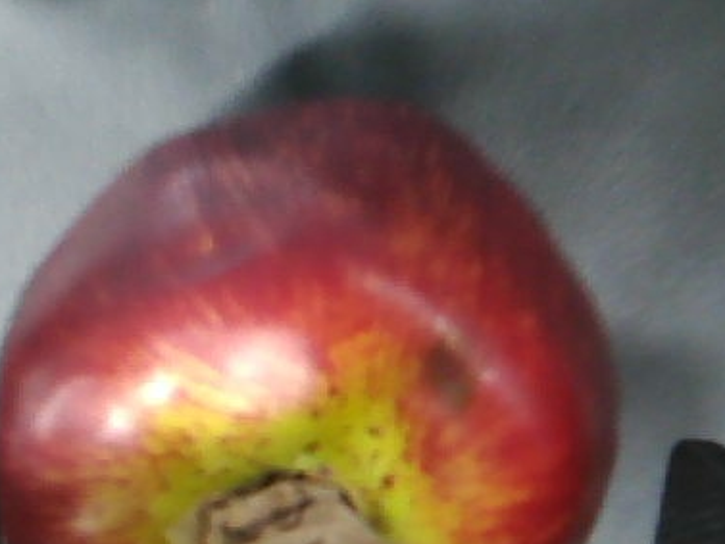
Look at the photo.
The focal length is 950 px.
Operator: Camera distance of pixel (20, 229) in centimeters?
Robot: 16.4
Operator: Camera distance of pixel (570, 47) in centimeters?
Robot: 15.6
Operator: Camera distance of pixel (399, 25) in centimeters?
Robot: 15.7
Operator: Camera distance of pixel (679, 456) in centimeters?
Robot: 11.6
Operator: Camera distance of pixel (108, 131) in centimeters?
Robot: 16.1
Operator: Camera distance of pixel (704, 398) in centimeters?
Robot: 16.0
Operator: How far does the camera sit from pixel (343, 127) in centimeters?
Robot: 10.6
